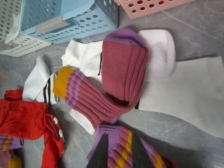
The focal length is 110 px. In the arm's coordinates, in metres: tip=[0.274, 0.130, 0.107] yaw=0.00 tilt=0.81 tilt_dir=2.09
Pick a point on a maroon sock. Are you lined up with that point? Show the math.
Maroon sock: pixel (124, 153)
Spot straight below the gripper: (146, 121)
Offset right in the picture ≈ -0.034 m
Offset up in the picture ≈ -0.045 m
Picture right, in the arm's axes = (cos(yaw), sin(yaw)) = (cos(0.00), sin(0.00)) = (1.000, 0.000)
Picture up, in the arm's axes = (-sin(yaw), cos(yaw)) = (0.000, 1.000)
Move = offset right · picture right + offset up · picture up = -0.034 · (1.000, 0.000) + (-0.045) · (0.000, 1.000) = (-0.034, -0.045) m
New position = tip + move = (0.274, 0.130) + (-0.034, -0.045) = (0.240, 0.085) m
Length of the move = √((-0.034)² + (-0.045)²) = 0.056 m
Lined up (within 0.02 m)? 0.056 ≥ 0.02, so no
